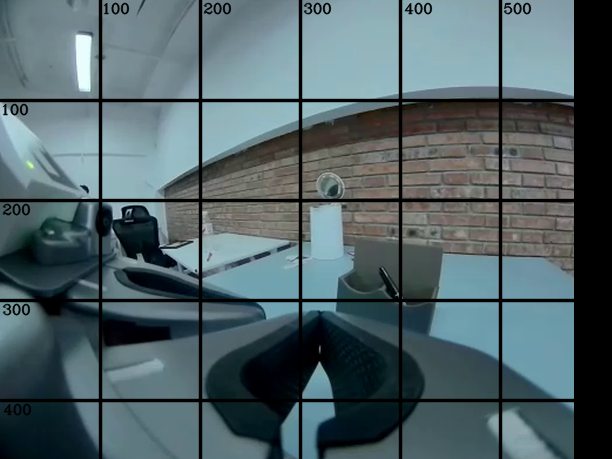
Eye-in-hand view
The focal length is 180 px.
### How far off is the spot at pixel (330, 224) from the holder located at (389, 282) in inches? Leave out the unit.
17.0

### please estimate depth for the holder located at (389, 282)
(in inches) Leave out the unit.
9.3

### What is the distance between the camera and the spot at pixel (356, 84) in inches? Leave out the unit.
22.9

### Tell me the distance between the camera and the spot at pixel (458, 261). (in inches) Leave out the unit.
17.8

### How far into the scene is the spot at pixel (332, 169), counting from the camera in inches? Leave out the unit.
33.5

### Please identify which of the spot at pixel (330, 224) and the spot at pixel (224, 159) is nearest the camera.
spot at pixel (330, 224)

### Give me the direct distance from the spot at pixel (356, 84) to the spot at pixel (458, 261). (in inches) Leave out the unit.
32.5

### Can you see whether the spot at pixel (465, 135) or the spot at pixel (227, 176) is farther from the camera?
spot at pixel (227, 176)

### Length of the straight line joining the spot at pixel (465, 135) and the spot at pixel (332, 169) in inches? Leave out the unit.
24.5

